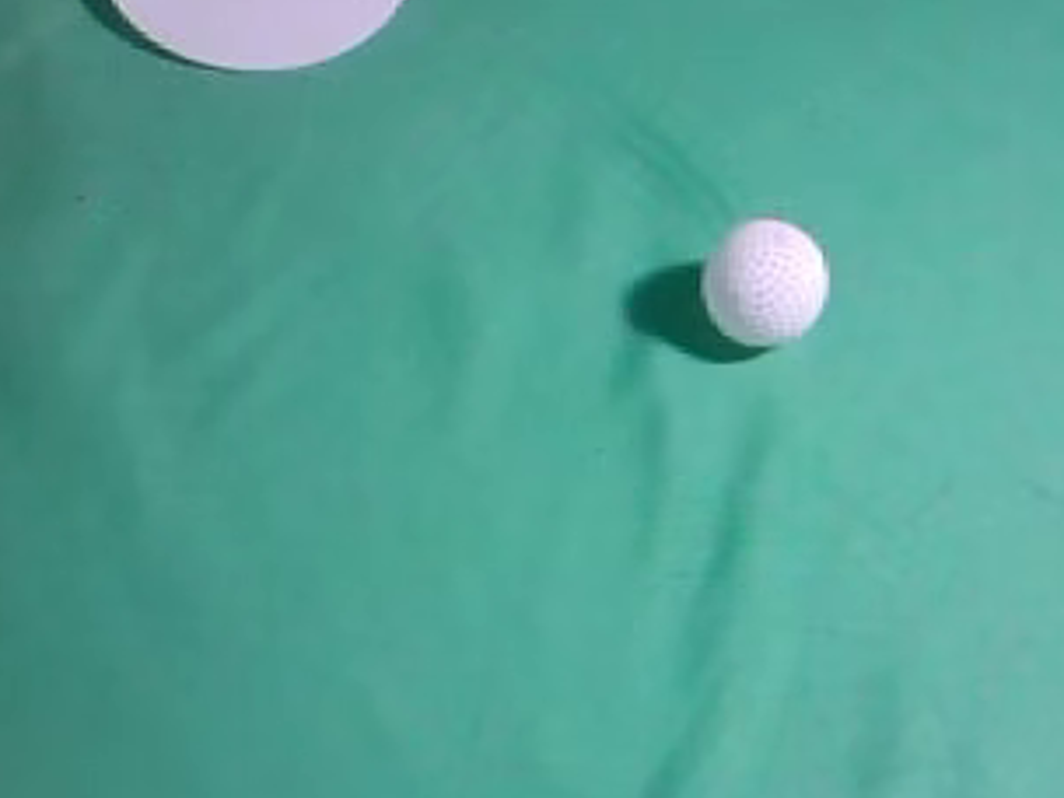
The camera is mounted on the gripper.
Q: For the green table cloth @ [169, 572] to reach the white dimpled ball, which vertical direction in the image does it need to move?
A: Up.
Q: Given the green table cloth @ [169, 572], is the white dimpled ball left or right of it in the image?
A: Right.
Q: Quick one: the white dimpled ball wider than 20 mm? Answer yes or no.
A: Yes.
